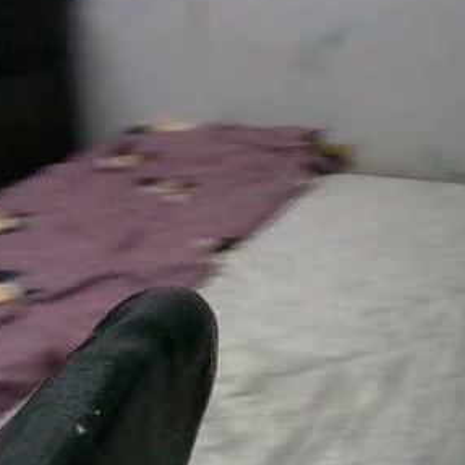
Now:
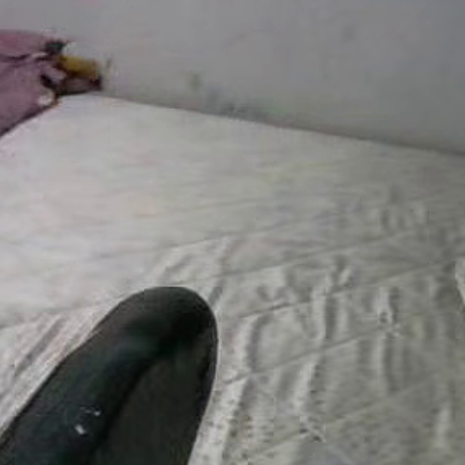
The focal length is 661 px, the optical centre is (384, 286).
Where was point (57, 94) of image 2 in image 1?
[319, 175]
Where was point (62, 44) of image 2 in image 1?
[321, 133]
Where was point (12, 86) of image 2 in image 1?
[284, 172]
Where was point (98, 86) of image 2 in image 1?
[350, 165]
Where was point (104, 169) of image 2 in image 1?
[362, 237]
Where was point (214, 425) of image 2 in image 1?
out of view
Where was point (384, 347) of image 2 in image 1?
out of view
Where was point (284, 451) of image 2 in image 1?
out of view
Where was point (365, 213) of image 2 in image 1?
out of view
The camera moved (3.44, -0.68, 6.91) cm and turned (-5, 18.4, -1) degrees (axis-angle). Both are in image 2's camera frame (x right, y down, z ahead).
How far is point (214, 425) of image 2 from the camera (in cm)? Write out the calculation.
In image 1: out of view, so can't triangulate
Estimated depth: about 60.4 cm
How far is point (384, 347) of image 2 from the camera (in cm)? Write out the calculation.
In image 1: out of view, so can't triangulate
Estimated depth: about 76.3 cm
